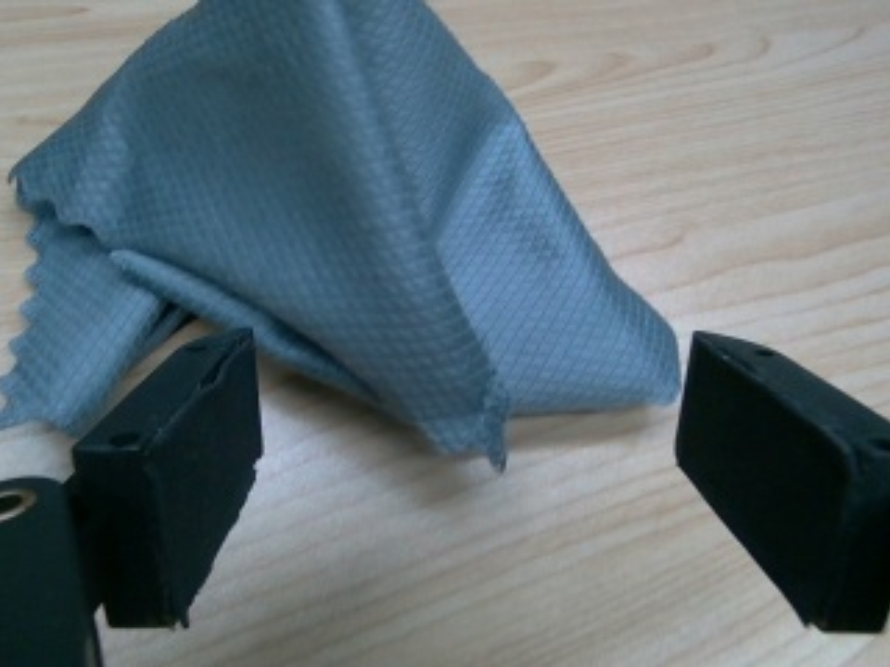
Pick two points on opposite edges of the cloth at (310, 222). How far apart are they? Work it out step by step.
Real size ≈ 15.1 cm
Edge pixels: (18, 200), (595, 245)
Apparent size = √((595 - 18)² + (245 - 200)²) = 579 px
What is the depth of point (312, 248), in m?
0.126
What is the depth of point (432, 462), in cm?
14.4
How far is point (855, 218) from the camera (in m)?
0.217
